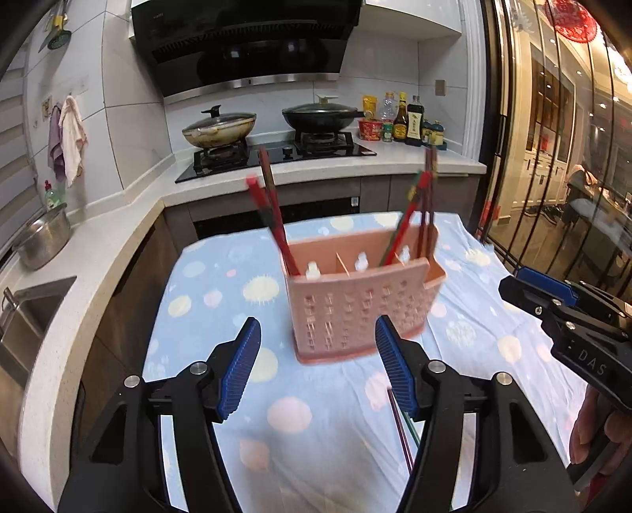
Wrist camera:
How distant is the pink perforated utensil basket located at (356,312) from the blue spotted cloth located at (221,284)? Measure in inches. Leave out the unit.
10.5

Distance of the pink perforated utensil basket located at (356,312) from the lens? Measure in inches. Leave out the unit.
9.4

What's the spatial distance between the white countertop located at (119,237) and the green chopstick located at (412,431)? Measure in inches. Leave out the unit.
27.4

Does the surface at (379,157) fall at a range of less than 10 inches from the camera?
no

Who's closer to the camera, the blue spotted cloth located at (221,284) or the green chopstick located at (412,431)?
green chopstick

please estimate depth for the white countertop located at (119,237)
Measure in inches. Leave out the unit.
18.0

